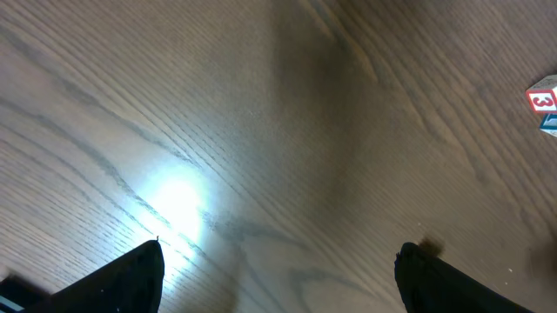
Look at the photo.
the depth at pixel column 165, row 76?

Pixel column 165, row 76 is at a depth of 26.8 cm.

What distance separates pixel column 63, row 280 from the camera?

The distance between the lens and pixel column 63, row 280 is 29.0 cm.

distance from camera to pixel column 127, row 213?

From the viewpoint of this photo, pixel column 127, row 213 is 28.5 cm away.

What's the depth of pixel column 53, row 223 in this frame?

Pixel column 53, row 223 has a depth from the camera of 27.9 cm.

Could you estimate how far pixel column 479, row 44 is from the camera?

Relative to the camera, pixel column 479, row 44 sits at a depth of 29.9 cm.

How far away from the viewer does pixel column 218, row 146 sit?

Pixel column 218, row 146 appears at a camera distance of 28.4 cm.

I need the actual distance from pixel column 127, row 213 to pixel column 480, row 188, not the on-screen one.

As the crow flies, pixel column 127, row 213 to pixel column 480, row 188 is 39.1 cm.

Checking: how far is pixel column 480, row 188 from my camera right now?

Along the camera's viewing axis, pixel column 480, row 188 is 32.6 cm out.

